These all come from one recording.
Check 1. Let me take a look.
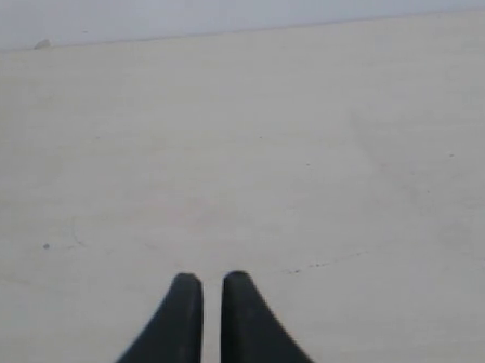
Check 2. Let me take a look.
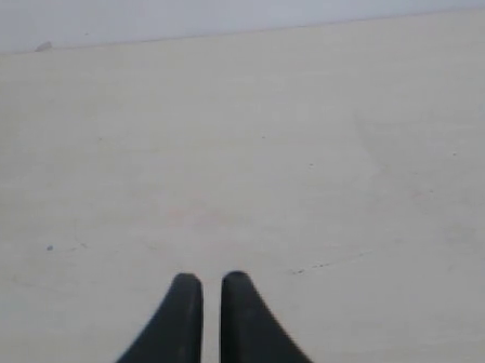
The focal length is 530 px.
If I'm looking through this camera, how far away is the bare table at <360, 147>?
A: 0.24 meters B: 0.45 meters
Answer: B
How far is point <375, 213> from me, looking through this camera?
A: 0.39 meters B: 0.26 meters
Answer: A
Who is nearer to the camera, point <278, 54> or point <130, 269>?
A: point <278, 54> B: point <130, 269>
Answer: B
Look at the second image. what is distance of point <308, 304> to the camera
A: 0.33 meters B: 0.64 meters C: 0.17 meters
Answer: A
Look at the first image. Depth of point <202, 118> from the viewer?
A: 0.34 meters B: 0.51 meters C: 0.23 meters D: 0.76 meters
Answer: B
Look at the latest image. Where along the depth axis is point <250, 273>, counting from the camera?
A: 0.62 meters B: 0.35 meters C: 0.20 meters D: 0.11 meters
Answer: B
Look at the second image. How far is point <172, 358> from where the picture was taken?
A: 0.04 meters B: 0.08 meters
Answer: B
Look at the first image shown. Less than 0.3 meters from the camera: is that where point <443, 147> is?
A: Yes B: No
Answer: B
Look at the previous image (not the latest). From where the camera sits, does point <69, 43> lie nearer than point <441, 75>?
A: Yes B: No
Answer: B
